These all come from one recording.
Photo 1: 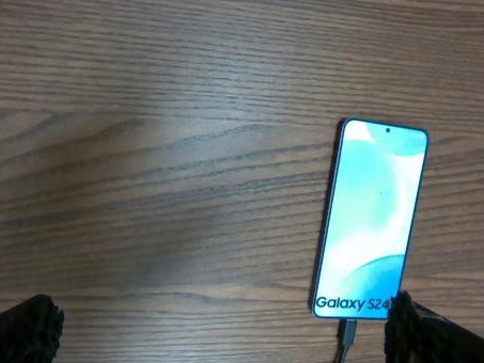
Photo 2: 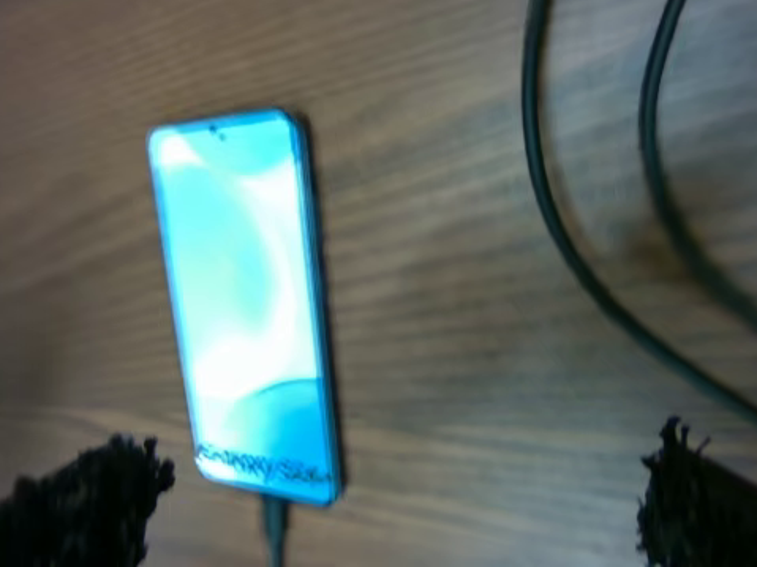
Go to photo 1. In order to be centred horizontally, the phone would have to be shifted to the left.
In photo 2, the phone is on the left.
